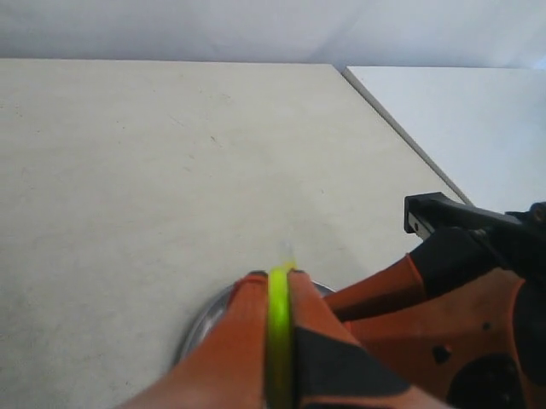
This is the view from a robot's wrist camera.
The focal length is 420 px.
The plate at column 199, row 329 lies at roughly 404 mm from the camera.
Along the optical axis, the spot at column 212, row 46 is offset behind the beige table at column 153, row 171 by 254 mm.
Given the spot at column 409, row 136 and the thin flexible stick at column 279, row 334, the farther one from the lens is the spot at column 409, row 136.
